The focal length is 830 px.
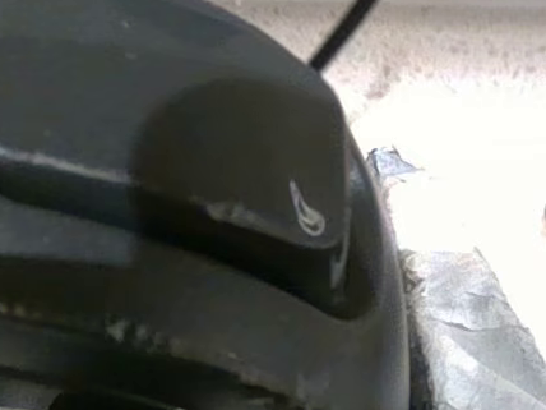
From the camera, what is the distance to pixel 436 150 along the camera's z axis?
1.181ft

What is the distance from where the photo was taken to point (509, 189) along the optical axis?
1.144 feet

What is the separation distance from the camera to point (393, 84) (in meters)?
0.367

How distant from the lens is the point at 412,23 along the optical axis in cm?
35.5
